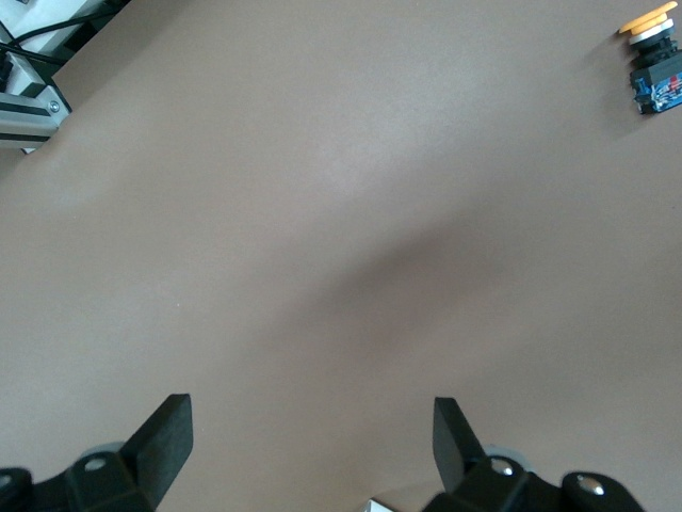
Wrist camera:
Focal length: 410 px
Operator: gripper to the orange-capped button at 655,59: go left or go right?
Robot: right
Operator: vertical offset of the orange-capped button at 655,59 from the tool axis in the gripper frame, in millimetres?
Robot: up 203
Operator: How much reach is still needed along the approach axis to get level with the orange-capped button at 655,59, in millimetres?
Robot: 200
